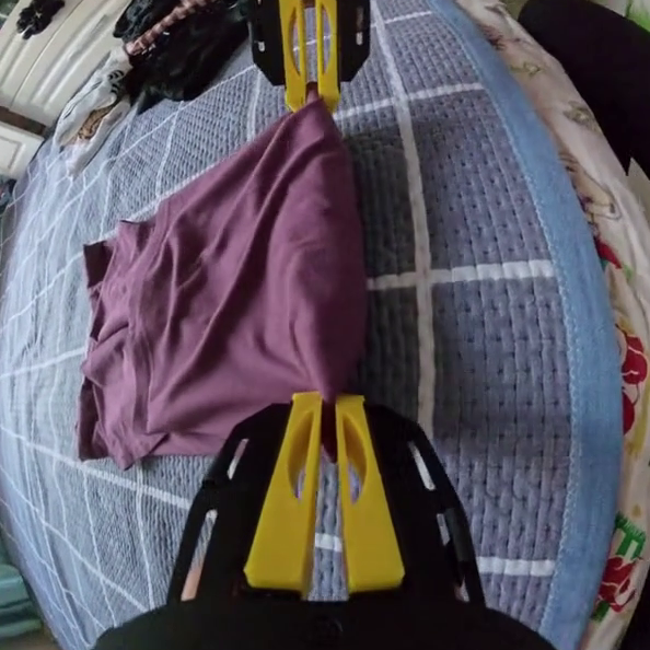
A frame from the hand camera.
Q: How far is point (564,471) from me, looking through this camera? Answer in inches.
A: around 5 in
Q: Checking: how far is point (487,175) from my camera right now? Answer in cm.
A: around 19 cm
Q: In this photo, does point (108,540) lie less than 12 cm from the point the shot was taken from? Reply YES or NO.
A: NO
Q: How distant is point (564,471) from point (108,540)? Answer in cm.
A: around 54 cm
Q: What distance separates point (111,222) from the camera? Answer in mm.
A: around 430 mm
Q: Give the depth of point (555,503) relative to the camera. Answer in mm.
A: around 128 mm
